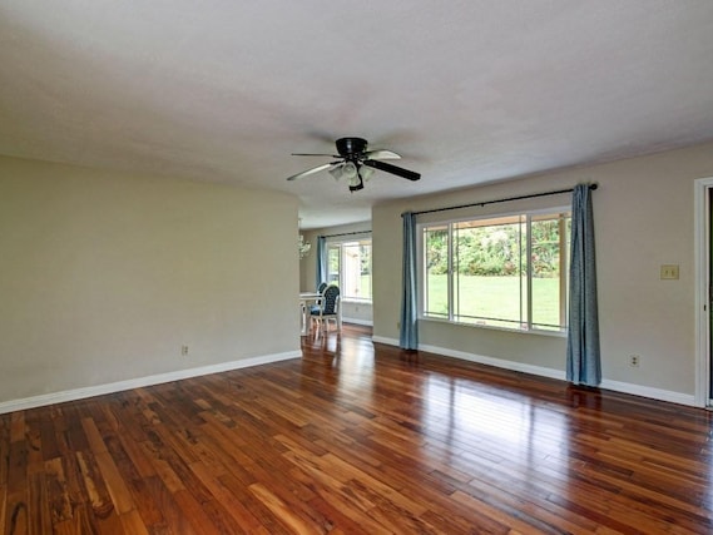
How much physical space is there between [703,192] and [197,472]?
484 cm

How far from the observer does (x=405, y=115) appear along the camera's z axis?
282 centimetres

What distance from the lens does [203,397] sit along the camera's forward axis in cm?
409

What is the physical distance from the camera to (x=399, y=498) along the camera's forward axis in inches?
87.2

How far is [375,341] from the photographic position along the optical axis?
684 centimetres

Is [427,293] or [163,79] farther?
[427,293]

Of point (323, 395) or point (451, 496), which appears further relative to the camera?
point (323, 395)

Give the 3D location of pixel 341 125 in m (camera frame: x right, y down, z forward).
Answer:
(-0.11, -1.11, 3.00)

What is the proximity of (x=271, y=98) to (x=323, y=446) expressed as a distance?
2.50 meters

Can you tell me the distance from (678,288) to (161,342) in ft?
18.4

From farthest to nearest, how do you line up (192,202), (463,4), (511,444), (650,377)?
(192,202)
(650,377)
(511,444)
(463,4)

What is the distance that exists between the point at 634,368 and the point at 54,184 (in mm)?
6306

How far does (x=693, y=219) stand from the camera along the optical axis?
3.49m

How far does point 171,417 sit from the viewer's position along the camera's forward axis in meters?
3.56

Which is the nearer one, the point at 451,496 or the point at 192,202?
the point at 451,496

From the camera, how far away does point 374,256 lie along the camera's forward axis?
684cm

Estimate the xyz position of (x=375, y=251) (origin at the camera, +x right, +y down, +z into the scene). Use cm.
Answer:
(35, -29, 683)

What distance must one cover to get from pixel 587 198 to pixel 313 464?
3.85 m

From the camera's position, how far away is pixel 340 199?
6.20 metres

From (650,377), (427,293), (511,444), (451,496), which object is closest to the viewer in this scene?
(451,496)

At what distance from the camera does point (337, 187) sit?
207 inches

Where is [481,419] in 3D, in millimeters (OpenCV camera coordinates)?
(1105, 1331, 3320)

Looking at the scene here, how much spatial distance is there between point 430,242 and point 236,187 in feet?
9.91
